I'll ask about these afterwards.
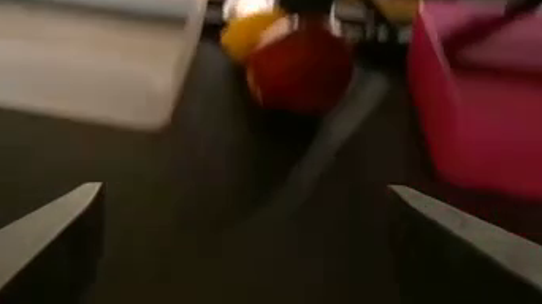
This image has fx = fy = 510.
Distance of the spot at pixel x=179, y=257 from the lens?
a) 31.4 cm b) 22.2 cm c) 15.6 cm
a) 31.4 cm
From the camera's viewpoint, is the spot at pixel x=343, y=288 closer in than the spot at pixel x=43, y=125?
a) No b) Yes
b) Yes
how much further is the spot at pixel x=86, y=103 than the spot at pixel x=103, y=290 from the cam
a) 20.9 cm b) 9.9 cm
b) 9.9 cm
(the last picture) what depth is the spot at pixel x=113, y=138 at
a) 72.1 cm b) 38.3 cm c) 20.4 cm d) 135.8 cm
b) 38.3 cm
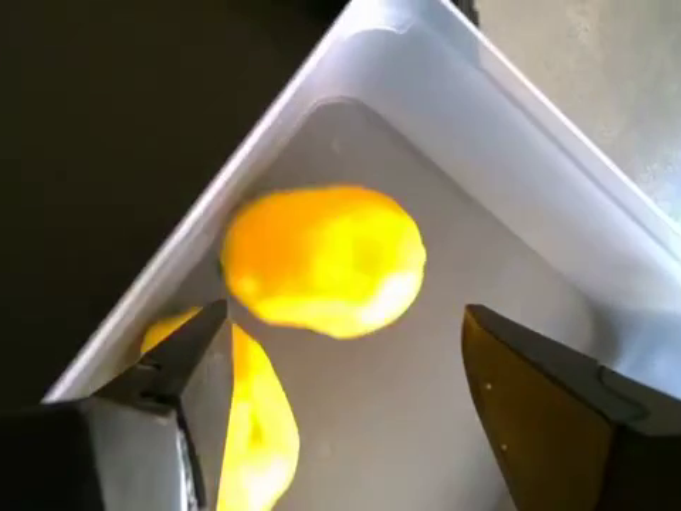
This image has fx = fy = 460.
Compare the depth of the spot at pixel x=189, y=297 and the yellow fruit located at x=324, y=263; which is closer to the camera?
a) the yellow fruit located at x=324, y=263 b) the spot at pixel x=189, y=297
a) the yellow fruit located at x=324, y=263
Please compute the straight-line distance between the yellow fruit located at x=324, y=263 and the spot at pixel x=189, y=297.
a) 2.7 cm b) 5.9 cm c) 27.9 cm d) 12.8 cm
b) 5.9 cm
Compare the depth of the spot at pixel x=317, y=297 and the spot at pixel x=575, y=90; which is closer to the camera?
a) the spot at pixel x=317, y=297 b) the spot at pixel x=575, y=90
a) the spot at pixel x=317, y=297
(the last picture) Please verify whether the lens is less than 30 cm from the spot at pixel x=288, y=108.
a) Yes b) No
a) Yes
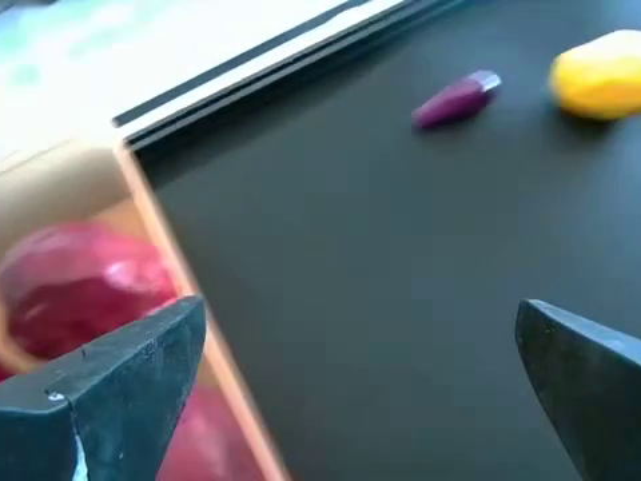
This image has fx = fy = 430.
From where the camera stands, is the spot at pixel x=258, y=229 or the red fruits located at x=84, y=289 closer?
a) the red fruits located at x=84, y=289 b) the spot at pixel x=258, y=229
a) the red fruits located at x=84, y=289
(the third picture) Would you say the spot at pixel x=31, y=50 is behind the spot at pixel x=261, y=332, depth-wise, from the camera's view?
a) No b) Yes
b) Yes
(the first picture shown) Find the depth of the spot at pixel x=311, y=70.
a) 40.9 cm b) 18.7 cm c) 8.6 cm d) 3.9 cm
a) 40.9 cm
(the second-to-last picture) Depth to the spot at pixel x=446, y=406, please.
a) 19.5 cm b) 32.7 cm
a) 19.5 cm
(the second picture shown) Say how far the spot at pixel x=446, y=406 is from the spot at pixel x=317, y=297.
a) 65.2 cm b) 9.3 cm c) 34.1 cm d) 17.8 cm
b) 9.3 cm
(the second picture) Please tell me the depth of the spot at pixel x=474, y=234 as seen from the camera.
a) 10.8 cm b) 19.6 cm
b) 19.6 cm
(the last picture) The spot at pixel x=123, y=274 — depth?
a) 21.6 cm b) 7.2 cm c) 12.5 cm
a) 21.6 cm
